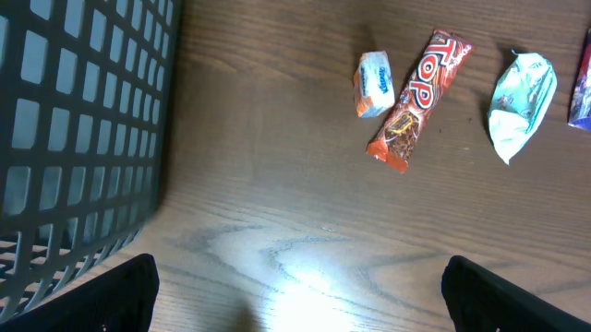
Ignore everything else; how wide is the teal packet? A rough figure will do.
58 mm
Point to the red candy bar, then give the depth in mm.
<420, 97>, 338 mm
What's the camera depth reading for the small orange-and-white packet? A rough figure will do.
287 mm
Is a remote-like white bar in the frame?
no
